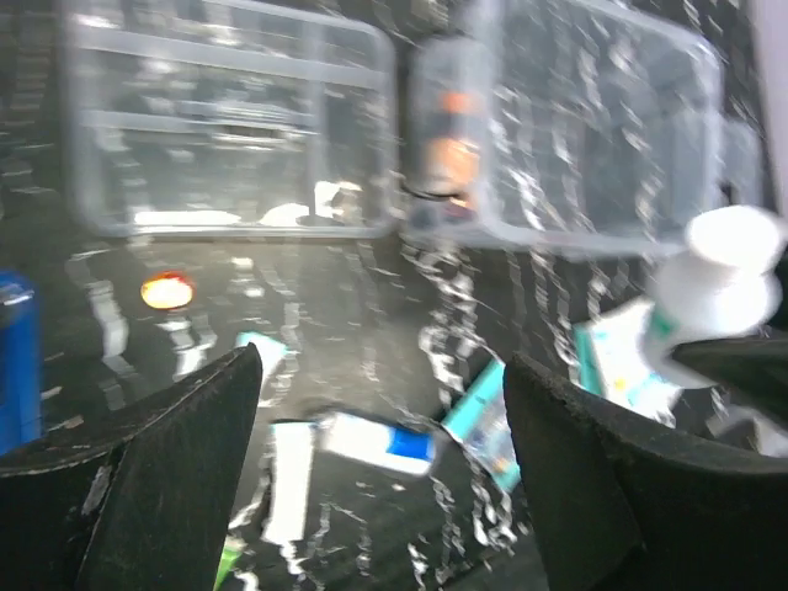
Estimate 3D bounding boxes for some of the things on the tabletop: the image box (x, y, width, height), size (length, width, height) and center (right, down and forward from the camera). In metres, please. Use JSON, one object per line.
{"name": "blue and white tube", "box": [318, 411, 118, 65], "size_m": [0.092, 0.032, 0.033], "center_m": [-0.015, 0.110, 0.366]}

